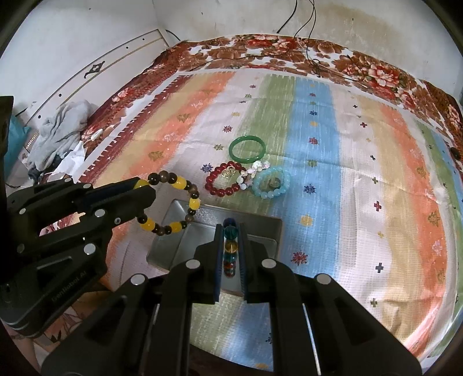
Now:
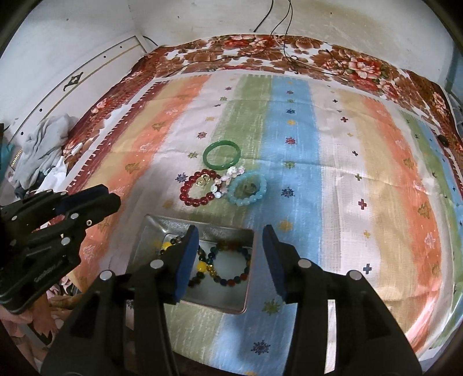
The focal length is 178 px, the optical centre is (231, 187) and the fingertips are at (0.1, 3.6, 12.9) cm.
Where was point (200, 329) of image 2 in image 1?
[216, 318]
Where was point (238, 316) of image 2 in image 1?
[256, 305]
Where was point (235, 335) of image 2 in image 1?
[252, 325]
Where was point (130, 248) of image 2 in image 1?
[151, 233]
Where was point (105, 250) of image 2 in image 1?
[123, 234]
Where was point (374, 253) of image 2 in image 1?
[385, 253]
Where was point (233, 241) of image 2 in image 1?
[258, 231]
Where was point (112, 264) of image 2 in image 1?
[130, 248]
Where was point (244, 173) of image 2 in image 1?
[269, 167]
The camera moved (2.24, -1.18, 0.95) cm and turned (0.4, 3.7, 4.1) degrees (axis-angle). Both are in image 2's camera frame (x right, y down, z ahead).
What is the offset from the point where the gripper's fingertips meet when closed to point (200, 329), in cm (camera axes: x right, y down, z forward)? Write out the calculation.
Same point in image 1: (216, 318)
Lens distortion: too large to triangulate
Estimated depth ≈ 17.5 cm
Right of the camera ≈ -4.1 cm
Down from the camera ≈ 18.7 cm
From the fingertips = (right, down, depth) - fingertips = (-4.1, 18.7, 17.5) - (0.1, 3.6, 12.9) = (-4.2, 15.1, 4.6) cm
If I closed now, would that point be between the fingertips? no
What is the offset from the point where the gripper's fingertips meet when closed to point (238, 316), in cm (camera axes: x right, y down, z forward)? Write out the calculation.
Same point in image 1: (256, 305)
Lens distortion: too large to triangulate
Estimated depth ≈ 18.3 cm
Right of the camera ≈ 0.8 cm
Down from the camera ≈ 16.4 cm
From the fingertips = (right, down, depth) - fingertips = (0.8, 16.4, 18.3) - (0.1, 3.6, 12.9) = (0.7, 12.8, 5.4) cm
If I closed now, would that point be between the fingertips? no
